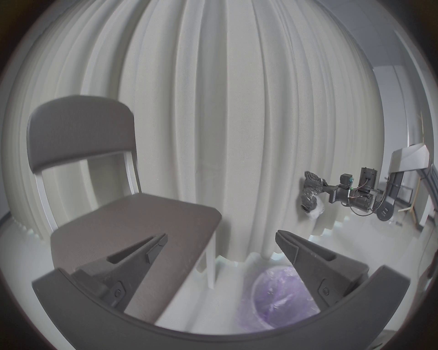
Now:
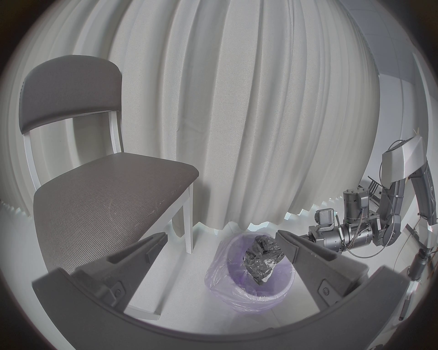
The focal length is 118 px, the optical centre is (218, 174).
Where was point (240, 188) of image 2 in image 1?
[261, 219]
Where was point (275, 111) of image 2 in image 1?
[289, 140]
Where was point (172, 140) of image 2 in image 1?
[190, 182]
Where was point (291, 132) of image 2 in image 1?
[307, 156]
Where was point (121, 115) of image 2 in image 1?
[136, 156]
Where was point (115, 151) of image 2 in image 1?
[132, 192]
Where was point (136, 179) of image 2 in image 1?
[159, 232]
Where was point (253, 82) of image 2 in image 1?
[265, 113]
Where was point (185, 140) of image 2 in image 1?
[203, 180]
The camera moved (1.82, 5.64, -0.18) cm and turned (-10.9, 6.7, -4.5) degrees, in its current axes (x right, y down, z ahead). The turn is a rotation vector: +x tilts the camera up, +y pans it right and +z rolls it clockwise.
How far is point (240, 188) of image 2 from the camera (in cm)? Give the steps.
Same point in image 1: (261, 219)
Lens distortion: small
Corrected for the turn = (261, 219) rotated by (10.9, -6.7, 4.5) degrees = (242, 196)
Shift in y = 196 - 188 = 8 px, too small to triangulate
Estimated depth ≈ 60.1 cm
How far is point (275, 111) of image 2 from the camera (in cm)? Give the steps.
Same point in image 1: (289, 140)
Lens distortion: too large to triangulate
Estimated depth ≈ 40.3 cm
